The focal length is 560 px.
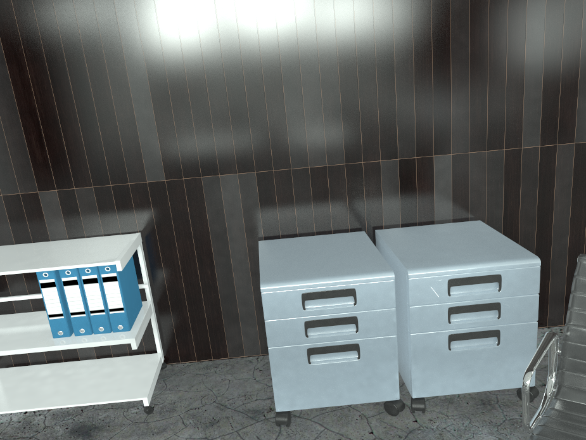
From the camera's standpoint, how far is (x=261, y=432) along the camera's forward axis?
2107 millimetres

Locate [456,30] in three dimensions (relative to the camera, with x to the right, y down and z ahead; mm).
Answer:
(662, -768, 2303)

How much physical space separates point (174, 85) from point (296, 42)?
1.72 feet

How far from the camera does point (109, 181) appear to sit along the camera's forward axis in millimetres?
2363

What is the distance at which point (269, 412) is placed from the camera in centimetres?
223

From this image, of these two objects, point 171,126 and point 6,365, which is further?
point 6,365

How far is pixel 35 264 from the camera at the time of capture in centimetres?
209

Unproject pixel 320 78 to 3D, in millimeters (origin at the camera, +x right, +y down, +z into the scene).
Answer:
(114, -577, 2313)

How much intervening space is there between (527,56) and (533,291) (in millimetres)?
994

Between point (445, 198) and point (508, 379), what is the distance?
797 millimetres

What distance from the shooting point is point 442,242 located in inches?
87.7

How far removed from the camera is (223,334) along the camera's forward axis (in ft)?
8.60

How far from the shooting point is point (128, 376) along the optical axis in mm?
2417

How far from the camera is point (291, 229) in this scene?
2.48 m

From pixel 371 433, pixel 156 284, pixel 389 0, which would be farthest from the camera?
pixel 156 284

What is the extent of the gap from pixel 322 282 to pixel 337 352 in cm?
29

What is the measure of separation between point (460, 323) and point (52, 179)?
1.73 m

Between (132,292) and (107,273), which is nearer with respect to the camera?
(107,273)

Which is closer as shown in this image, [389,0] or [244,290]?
[389,0]

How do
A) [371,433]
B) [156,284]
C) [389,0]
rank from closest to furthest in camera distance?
[371,433]
[389,0]
[156,284]

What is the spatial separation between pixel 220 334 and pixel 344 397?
0.75 meters

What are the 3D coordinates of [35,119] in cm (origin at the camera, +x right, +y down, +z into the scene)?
(-105, -41, 227)

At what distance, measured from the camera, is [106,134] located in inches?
91.0
